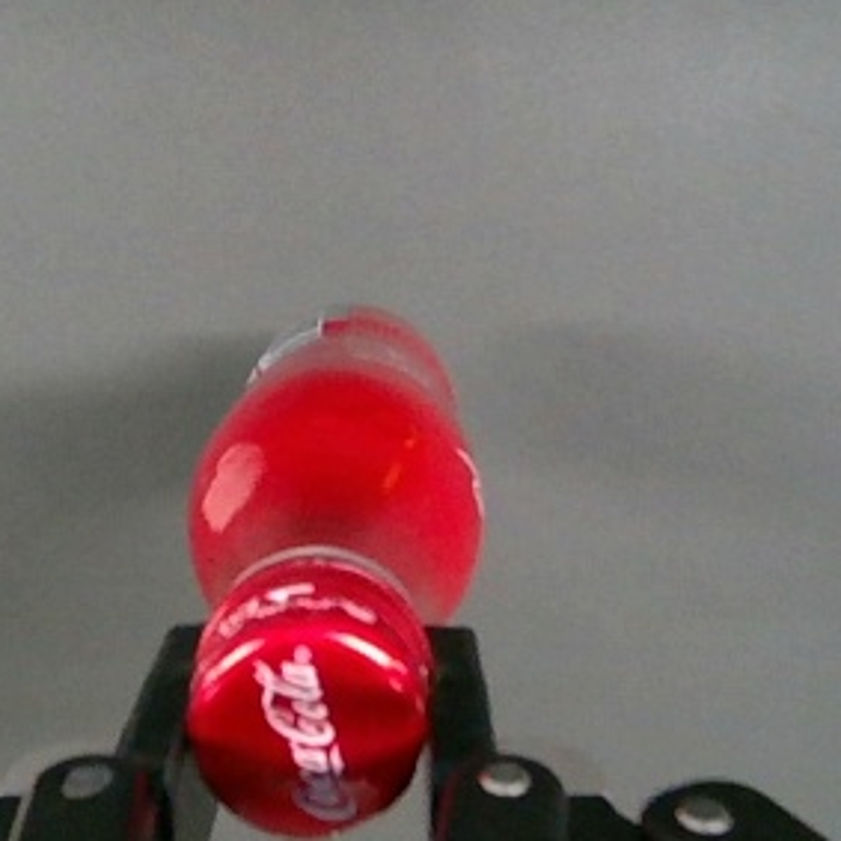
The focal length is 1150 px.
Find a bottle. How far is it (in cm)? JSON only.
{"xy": [337, 506], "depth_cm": 16.3}
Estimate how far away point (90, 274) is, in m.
0.407
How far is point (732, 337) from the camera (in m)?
0.419
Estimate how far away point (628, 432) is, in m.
0.422
